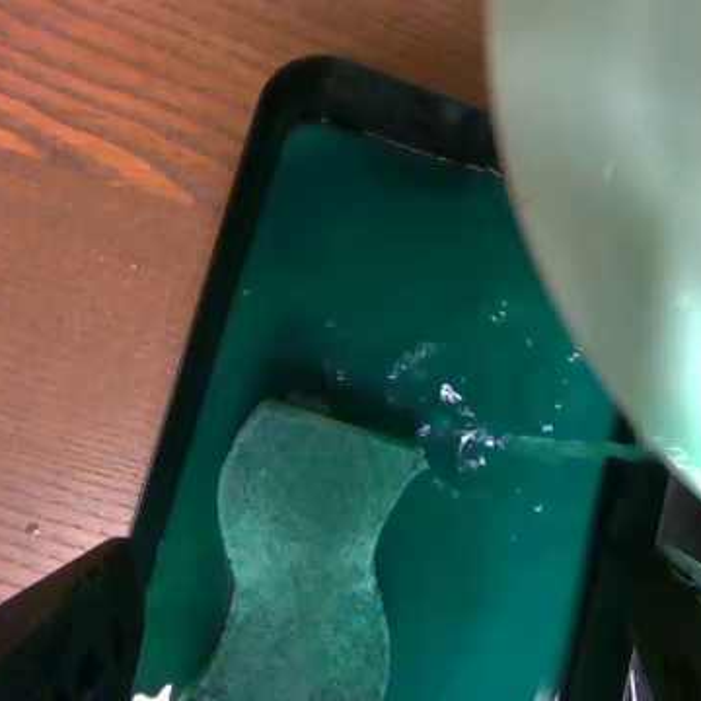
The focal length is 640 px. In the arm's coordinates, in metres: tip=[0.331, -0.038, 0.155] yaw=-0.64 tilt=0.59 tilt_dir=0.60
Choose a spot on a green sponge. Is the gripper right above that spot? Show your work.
Green sponge: pixel (316, 546)
Where the gripper would land: (304, 480)
Gap right in the picture ≈ 0.006 m
Gap up in the picture ≈ -0.024 m
Picture right, in the arm's axes = (cos(yaw), sin(yaw)) = (cos(-0.64), sin(-0.64)) = (0.802, -0.597)
Picture up, in the arm's axes = (-sin(yaw), cos(yaw)) = (0.597, 0.802)
Move = gap right × picture right + gap up × picture up = 0.006 × (0.802, -0.597) + (-0.024) × (0.597, 0.802) = (-0.010, -0.023) m
New position = tip + move = (0.331, -0.038) + (-0.010, -0.023) = (0.321, -0.061) m
Distance to move = √((-0.010)² + (-0.023)²) = 0.025 m
Lined up (within 0.02 m)? 0.025 ≥ 0.02, so no
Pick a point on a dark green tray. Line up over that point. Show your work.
Dark green tray: pixel (207, 370)
Where the gripper would land: (304, 480)
Gap right in the picture ≈ -0.036 m
Gap up in the picture ≈ 0.040 m
Picture right, in the arm's axes = (cos(yaw), sin(yaw)) = (cos(-0.64), sin(-0.64)) = (0.802, -0.597)
Picture up, in the arm's axes = (-sin(yaw), cos(yaw)) = (0.597, 0.802)
Move = gap right × picture right + gap up × picture up = -0.036 × (0.802, -0.597) + 0.040 × (0.597, 0.802) = (-0.005, 0.054) m
New position = tip + move = (0.331, -0.038) + (-0.005, 0.054) = (0.326, 0.016) m
Distance to move = √((-0.005)² + 0.054²) = 0.054 m
Lined up before the move (within 0.02 m)? 0.054 ≥ 0.02, so no
